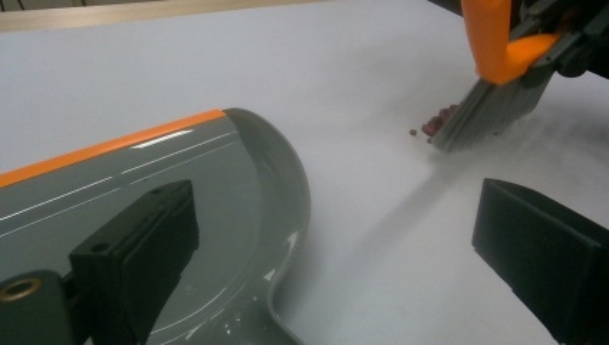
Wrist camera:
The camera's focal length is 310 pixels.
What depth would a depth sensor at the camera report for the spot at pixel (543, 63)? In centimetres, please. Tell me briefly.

About 21.0 cm.

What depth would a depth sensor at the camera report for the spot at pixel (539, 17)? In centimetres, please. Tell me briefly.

About 23.0 cm.

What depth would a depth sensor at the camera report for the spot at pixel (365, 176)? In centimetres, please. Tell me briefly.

About 22.6 cm.

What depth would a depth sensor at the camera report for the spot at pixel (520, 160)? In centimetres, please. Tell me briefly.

About 27.7 cm.

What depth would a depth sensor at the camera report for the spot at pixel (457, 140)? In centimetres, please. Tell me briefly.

About 25.0 cm.

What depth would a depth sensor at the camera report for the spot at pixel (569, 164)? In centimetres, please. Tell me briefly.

About 28.8 cm.

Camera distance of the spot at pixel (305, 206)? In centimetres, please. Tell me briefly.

19.5 cm or so.

